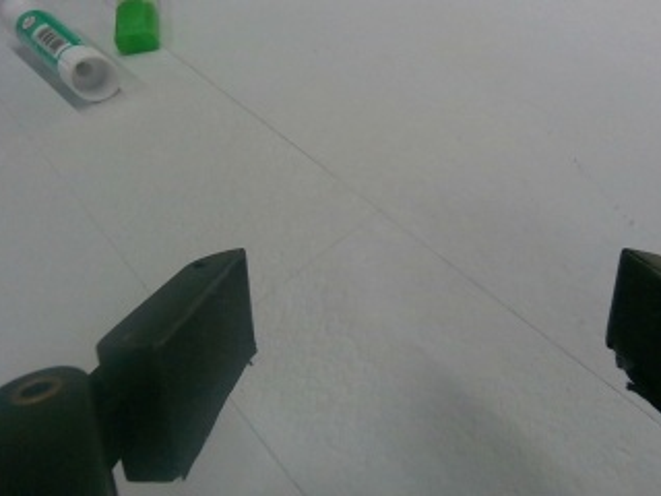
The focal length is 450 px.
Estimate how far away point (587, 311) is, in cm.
16.7
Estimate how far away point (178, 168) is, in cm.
21.4
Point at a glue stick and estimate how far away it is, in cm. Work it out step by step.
Position in the image: (85, 69)
Opposite edges: (46, 60), (72, 33)
Apparent size = √((72 − 46)² + (60 − 33)²) = 37 px
Real size ≈ 2.0 cm
Distance from the camera = focal length × real size / apparent size = 450 × 2.0 / 37 = 24.3 cm
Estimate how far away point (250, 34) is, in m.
0.286
